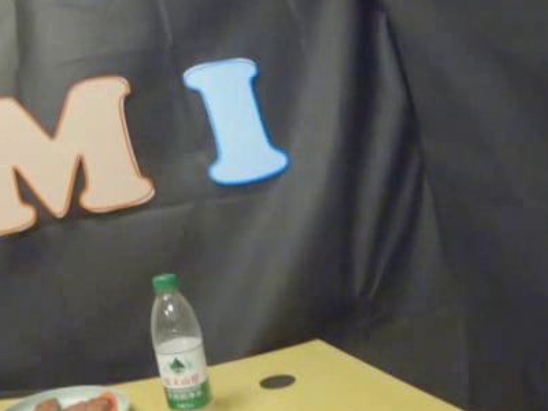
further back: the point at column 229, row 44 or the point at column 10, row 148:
The point at column 229, row 44.
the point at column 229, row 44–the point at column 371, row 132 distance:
39.5 centimetres.
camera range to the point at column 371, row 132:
94.9 centimetres.
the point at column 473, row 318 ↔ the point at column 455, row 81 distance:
53.2 centimetres.
